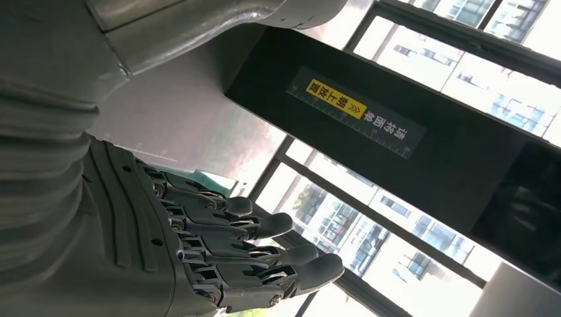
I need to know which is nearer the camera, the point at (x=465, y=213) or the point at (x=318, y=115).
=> The point at (x=465, y=213).
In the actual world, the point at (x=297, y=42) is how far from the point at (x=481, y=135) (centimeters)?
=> 28.4cm.
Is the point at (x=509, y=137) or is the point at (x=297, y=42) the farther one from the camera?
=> The point at (x=297, y=42).
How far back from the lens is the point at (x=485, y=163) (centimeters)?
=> 34.8cm.
